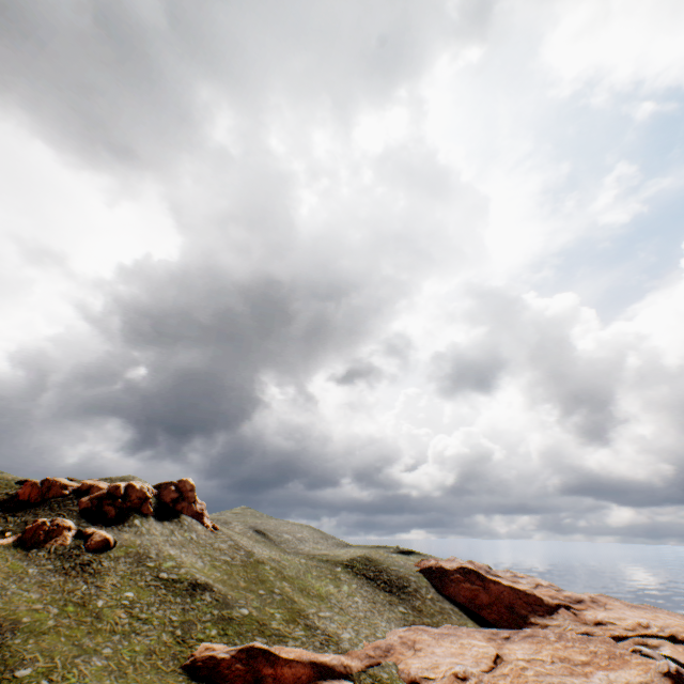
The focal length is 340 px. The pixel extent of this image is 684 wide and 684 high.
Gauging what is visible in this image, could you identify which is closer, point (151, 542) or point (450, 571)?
point (151, 542)

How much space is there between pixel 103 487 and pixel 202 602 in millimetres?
30186

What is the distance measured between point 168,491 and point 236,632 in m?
36.0

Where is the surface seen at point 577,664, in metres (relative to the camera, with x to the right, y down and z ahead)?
(30.38, 41.54, 44.09)

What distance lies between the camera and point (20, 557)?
44656 millimetres

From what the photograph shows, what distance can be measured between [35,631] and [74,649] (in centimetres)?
481

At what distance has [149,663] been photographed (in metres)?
34.0

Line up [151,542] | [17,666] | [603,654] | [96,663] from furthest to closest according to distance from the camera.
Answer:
1. [151,542]
2. [603,654]
3. [96,663]
4. [17,666]

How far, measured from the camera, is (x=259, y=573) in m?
57.6

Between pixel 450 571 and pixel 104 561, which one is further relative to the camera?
pixel 450 571

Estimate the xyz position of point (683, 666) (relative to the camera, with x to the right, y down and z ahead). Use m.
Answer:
(43.15, 40.99, 43.22)

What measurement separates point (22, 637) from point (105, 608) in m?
8.18

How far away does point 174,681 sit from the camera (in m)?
32.9

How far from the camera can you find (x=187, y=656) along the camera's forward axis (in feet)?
119

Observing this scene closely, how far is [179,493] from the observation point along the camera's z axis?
229 ft

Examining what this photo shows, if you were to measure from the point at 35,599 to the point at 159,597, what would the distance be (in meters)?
12.8

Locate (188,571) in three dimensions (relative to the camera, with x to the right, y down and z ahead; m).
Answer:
(-22.67, 33.89, 50.56)

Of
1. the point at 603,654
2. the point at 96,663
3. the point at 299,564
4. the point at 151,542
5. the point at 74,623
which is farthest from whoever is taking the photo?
the point at 299,564

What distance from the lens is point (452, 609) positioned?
6141 centimetres

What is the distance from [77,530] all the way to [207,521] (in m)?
24.8

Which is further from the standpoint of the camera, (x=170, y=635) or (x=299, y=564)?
(x=299, y=564)

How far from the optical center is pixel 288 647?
39969 mm

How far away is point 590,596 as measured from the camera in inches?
2805
